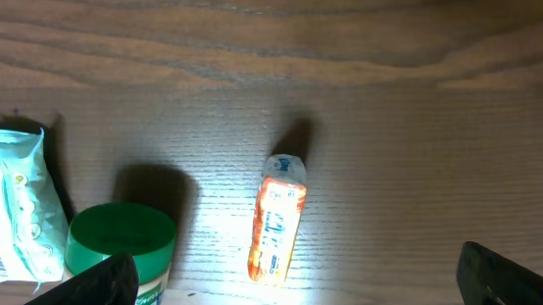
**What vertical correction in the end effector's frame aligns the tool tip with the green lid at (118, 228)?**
The gripper's vertical error to the green lid at (118, 228), expressed in its own frame, is 5.8 cm down.

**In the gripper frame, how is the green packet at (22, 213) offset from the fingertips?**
The gripper should go 18.6 cm to the left, 5.4 cm down and 11.0 cm forward.

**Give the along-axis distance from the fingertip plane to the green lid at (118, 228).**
Approximately 9.9 cm.

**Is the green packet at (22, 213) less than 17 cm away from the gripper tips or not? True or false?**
False

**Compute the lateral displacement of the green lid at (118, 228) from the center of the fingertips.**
Just about 11.4 cm to the left.

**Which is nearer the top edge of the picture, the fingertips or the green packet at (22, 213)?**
The green packet at (22, 213) is nearer the top of the picture than the fingertips.

